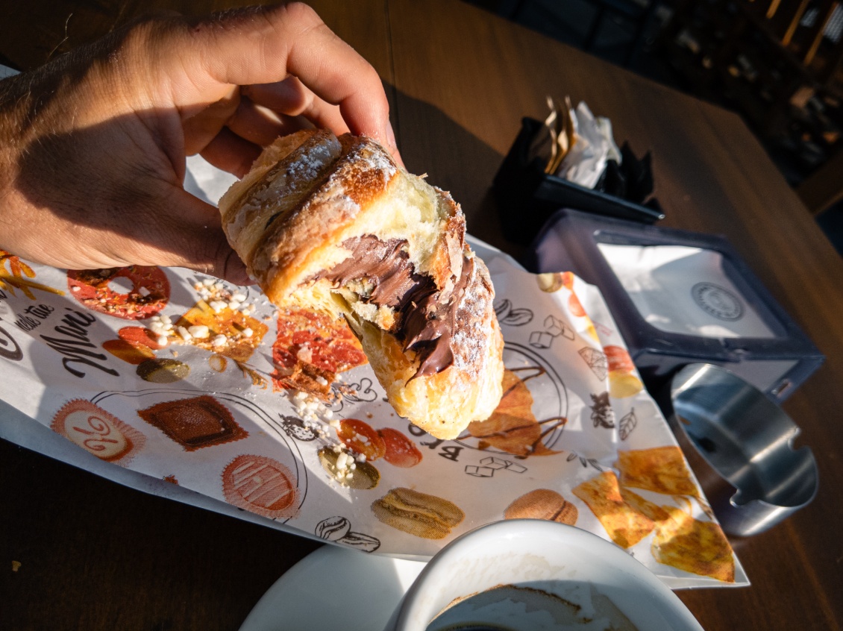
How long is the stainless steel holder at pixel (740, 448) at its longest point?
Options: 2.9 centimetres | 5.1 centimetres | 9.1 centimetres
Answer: 9.1 centimetres
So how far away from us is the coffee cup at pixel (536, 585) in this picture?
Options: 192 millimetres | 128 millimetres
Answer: 192 millimetres
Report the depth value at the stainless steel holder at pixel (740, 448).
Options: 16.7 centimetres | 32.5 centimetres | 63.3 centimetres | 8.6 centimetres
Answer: 32.5 centimetres
